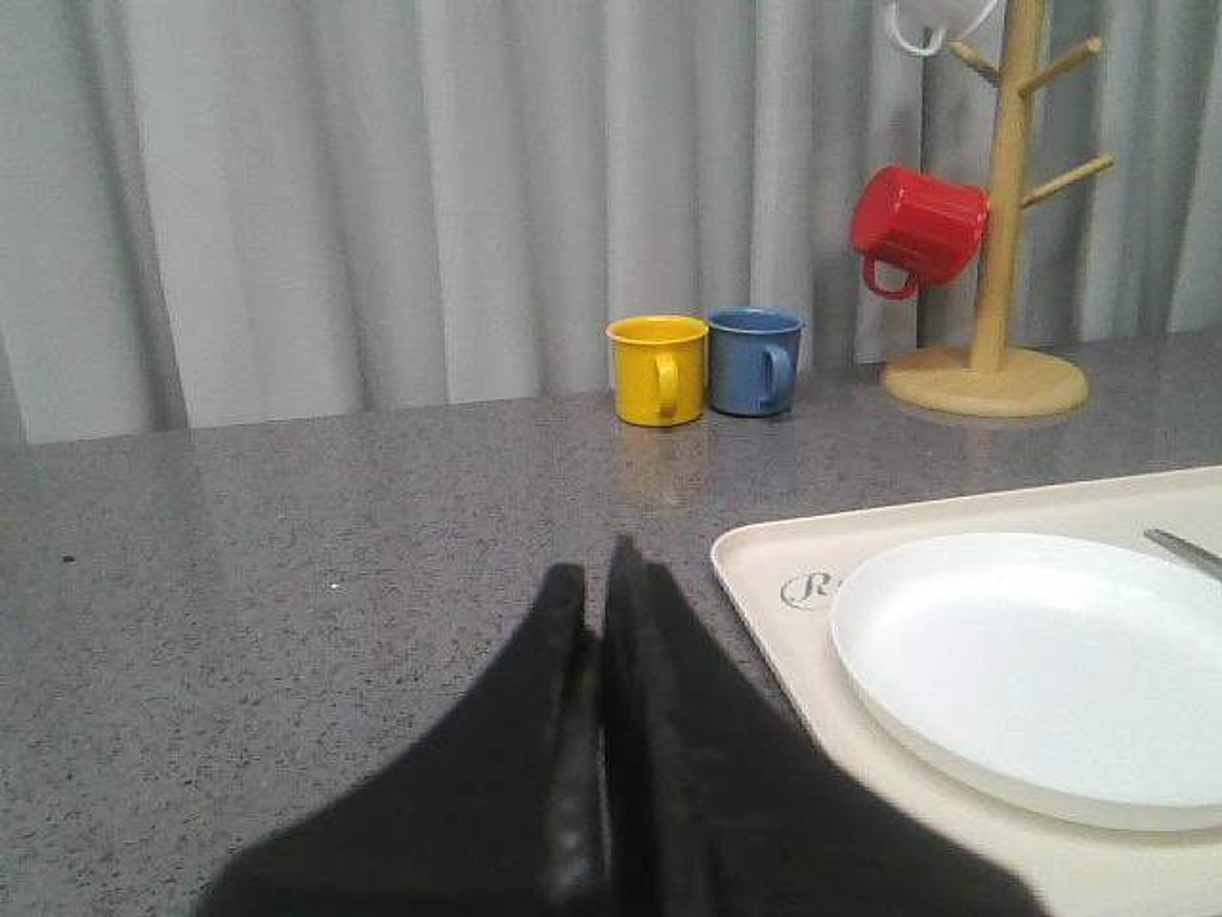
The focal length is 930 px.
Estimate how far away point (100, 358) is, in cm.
70.2
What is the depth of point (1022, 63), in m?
0.655
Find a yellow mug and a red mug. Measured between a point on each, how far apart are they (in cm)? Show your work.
Yellow mug: pixel (659, 348), depth ≈ 66.5 cm
Red mug: pixel (919, 220), depth ≈ 65.9 cm
Offset across the image ≈ 20.2 cm
Depth offset = 66.5 − 65.9 = 0.6 cm
Total distance = √(offset across the image² + depth offset²) = √(20.2² + 0.6²) = 20.2 cm
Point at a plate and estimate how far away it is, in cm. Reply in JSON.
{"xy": [1045, 667], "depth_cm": 39.4}
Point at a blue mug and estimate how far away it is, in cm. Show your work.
Position in the image: (753, 342)
Edges: (709, 361), (797, 361)
Apparent span = 797 − 709 = 88 px
Actual span ≈ 6.7 cm
Distance = focal length × actual span ÷ apparent span = 930 × 6.7 ÷ 88 = 70.8 cm
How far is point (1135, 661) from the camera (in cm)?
39.4
